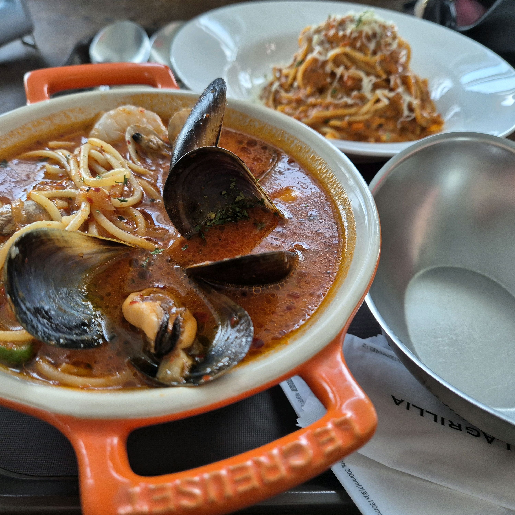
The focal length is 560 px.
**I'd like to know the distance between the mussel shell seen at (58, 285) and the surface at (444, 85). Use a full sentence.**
A string stretched from the mussel shell seen at (58, 285) to the surface at (444, 85) would measure 0.380m.

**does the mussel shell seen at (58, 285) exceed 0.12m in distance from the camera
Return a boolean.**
True

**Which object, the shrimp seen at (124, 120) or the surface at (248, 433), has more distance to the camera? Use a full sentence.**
Comparing the shrimp seen at (124, 120) with the surface at (248, 433), the object at greater depth is the shrimp seen at (124, 120).

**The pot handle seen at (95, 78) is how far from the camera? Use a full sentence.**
The pot handle seen at (95, 78) lies at roughly 0.320m from the camera.

